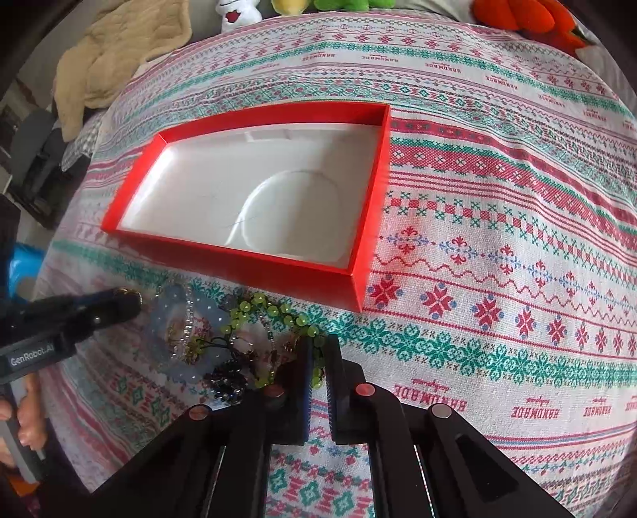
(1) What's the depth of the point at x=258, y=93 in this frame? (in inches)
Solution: 7.1in
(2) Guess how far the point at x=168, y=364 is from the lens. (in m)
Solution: 0.138m
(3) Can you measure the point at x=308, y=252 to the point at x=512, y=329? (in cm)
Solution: 11.3cm
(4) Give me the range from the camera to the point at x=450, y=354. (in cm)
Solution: 10.6cm
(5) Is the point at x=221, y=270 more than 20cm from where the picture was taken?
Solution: no
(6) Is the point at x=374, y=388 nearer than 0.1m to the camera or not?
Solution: yes
